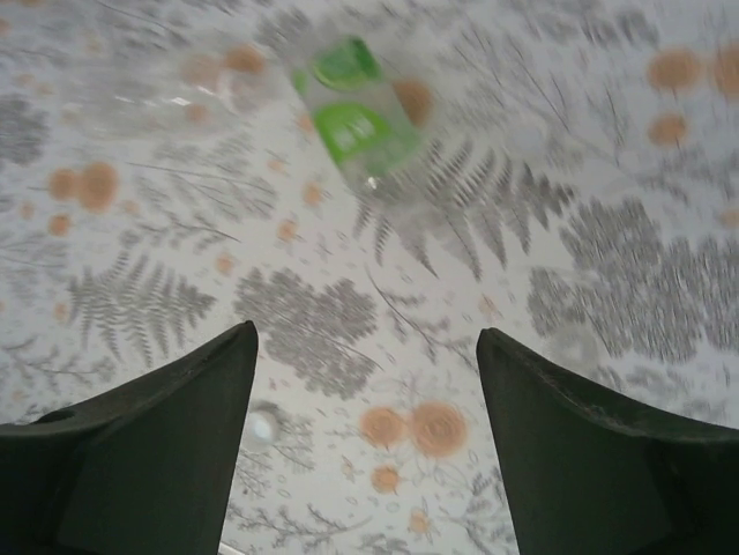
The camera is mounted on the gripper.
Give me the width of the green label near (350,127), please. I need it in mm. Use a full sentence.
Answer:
The true width of the green label near (350,127) is 38 millimeters.
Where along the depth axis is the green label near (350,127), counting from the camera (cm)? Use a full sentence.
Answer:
The z-distance from the camera to the green label near (350,127) is 28.8 centimeters.
